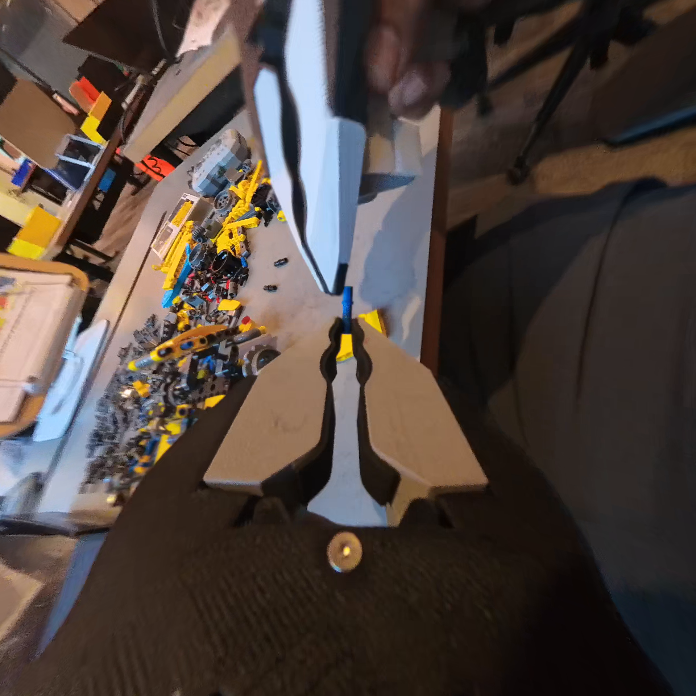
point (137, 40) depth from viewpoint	0.692m.
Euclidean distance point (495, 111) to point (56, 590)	1.542m.
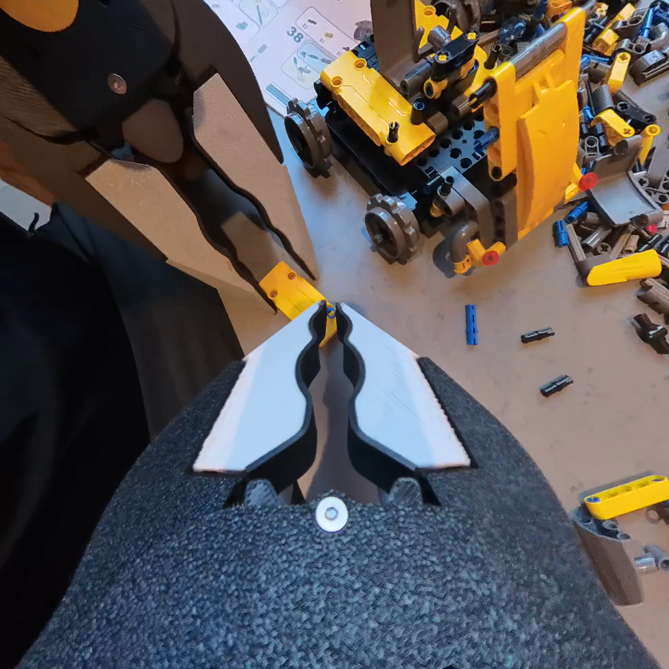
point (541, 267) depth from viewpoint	0.168m.
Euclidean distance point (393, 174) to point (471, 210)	0.053m.
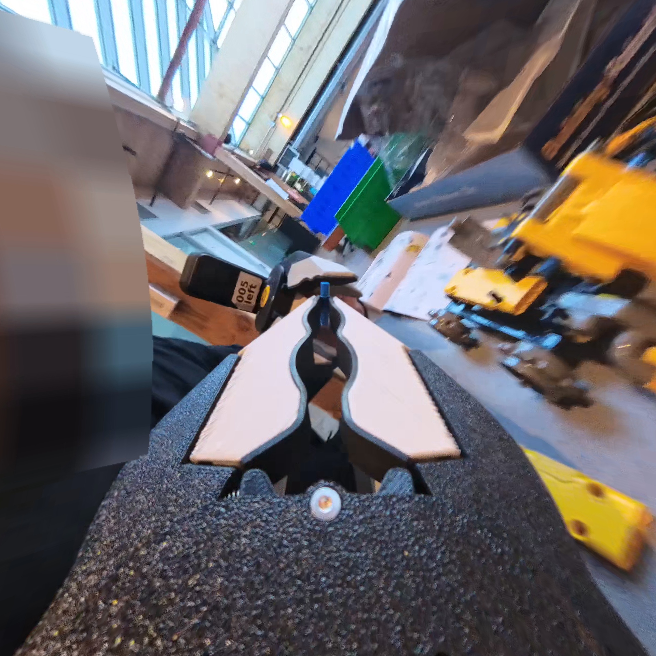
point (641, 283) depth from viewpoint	0.102m.
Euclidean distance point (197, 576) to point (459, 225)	0.214m.
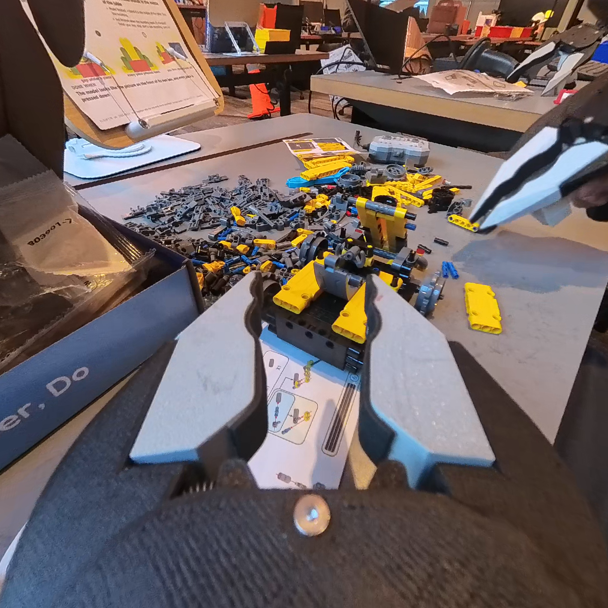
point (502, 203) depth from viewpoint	0.268m.
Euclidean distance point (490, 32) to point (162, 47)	5.205m.
